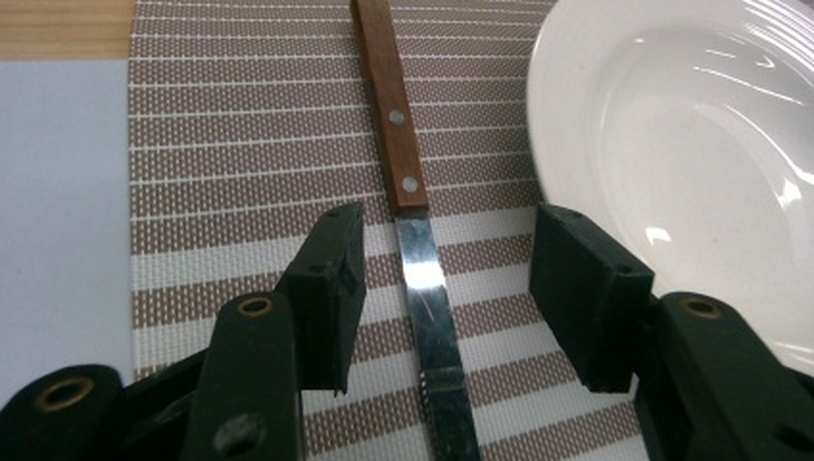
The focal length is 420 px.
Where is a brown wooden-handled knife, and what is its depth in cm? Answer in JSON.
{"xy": [448, 408], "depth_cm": 13.5}
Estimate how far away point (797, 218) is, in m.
0.191
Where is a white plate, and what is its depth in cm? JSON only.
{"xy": [670, 81], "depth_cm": 19.6}
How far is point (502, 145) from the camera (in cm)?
17.8
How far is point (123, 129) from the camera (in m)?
0.144
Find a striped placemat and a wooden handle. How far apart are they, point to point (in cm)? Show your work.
Striped placemat: pixel (252, 146), depth ≈ 15.2 cm
Wooden handle: pixel (394, 125), depth ≈ 15.8 cm
Difference in the image plane ≈ 5.3 cm
Depth difference = 15.8 − 15.2 = 0.6 cm
Straight-line distance = √(difference in the image plane² + depth difference²) = √(5.3² + 0.6²) = 5.3 cm
